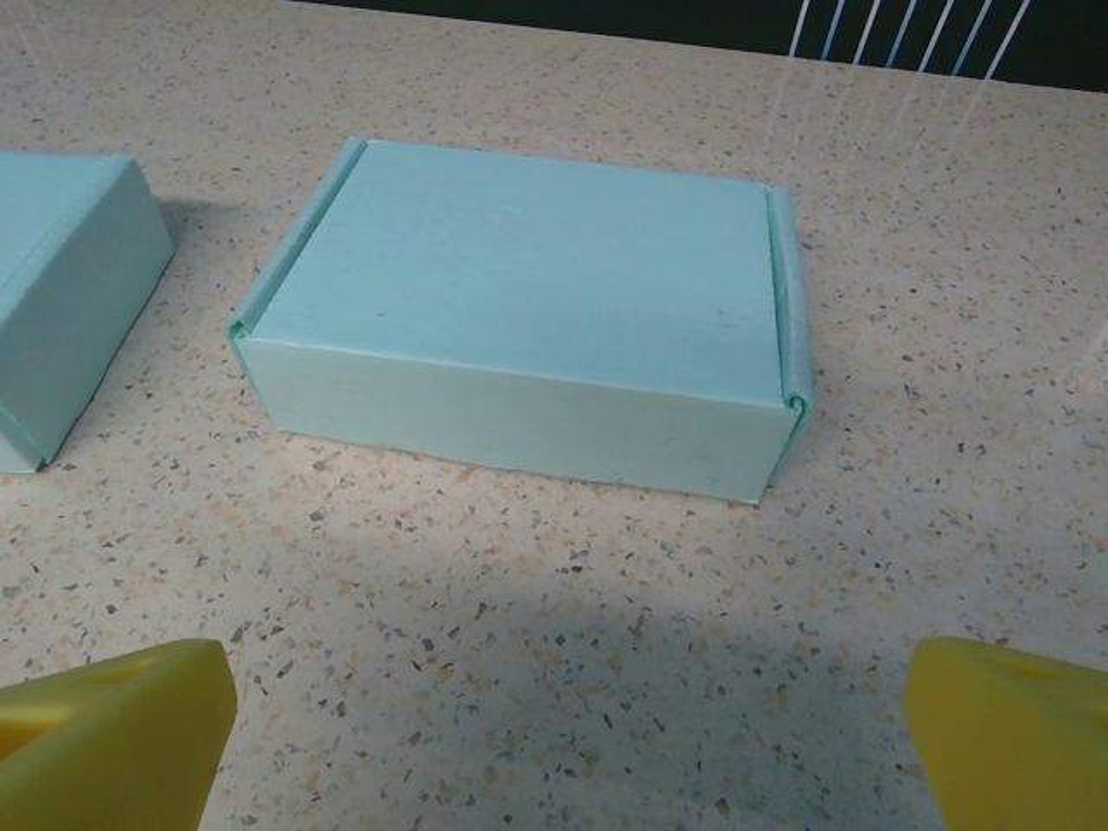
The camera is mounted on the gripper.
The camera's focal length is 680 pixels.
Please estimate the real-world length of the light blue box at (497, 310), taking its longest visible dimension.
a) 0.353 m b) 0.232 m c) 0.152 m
c
